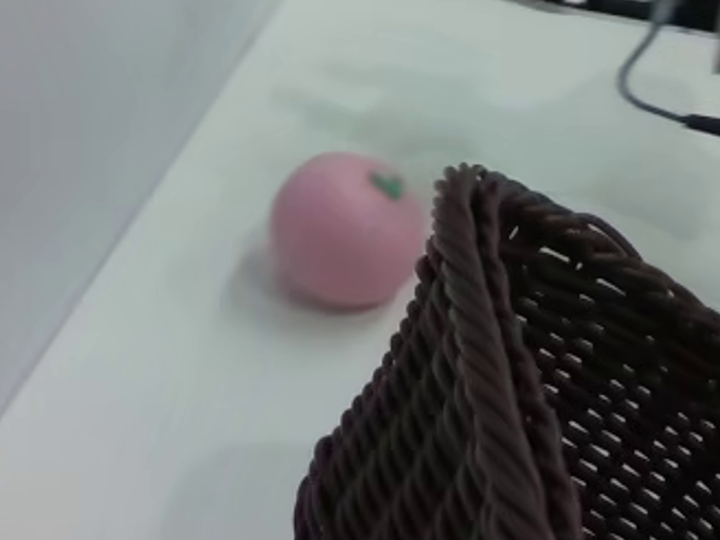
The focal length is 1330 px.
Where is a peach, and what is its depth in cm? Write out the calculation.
Location: (350, 233)
Edges: (324, 307), (368, 155)
Apparent size = sqrt((368 - 324)**2 + (307 - 155)**2) = 158 px
Physical size ~ 6.4 cm
Distance = focal length * physical size / apparent size = 1330 * 6.4 / 158 = 53.9 cm
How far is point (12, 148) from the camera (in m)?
0.43
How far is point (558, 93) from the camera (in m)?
0.70
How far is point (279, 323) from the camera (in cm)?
53.9
